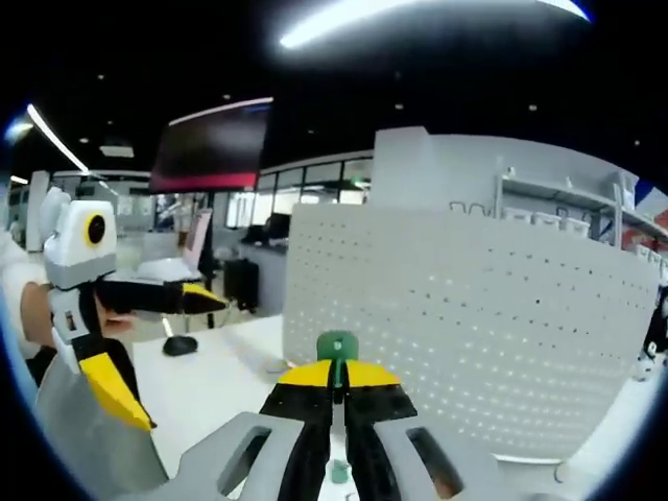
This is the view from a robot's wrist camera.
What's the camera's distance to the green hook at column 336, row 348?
Approx. 121 mm.
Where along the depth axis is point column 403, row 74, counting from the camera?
Approx. 1566 mm.
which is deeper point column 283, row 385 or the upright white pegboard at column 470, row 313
The upright white pegboard at column 470, row 313.
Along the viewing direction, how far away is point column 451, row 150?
Approx. 2336 mm.
